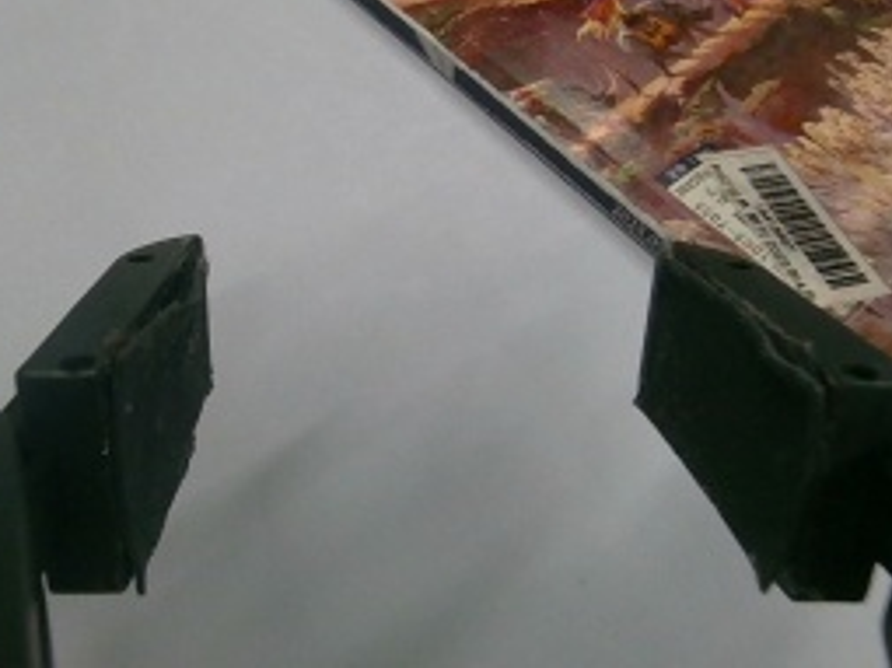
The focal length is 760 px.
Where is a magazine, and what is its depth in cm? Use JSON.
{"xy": [767, 26], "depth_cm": 18.9}
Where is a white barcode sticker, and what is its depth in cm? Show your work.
Position in the image: (743, 187)
Edge pixels: (707, 155), (856, 303)
Size in pixels = sqrt((856 - 707)**2 + (303 - 155)**2) = 210 px
Actual size ~ 4.0 cm
Depth = focal length * actual size / size in pixels = 760 * 4.0 / 210 = 14.5 cm
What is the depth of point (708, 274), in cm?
8.6
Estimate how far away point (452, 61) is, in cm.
17.4
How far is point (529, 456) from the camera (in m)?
0.12
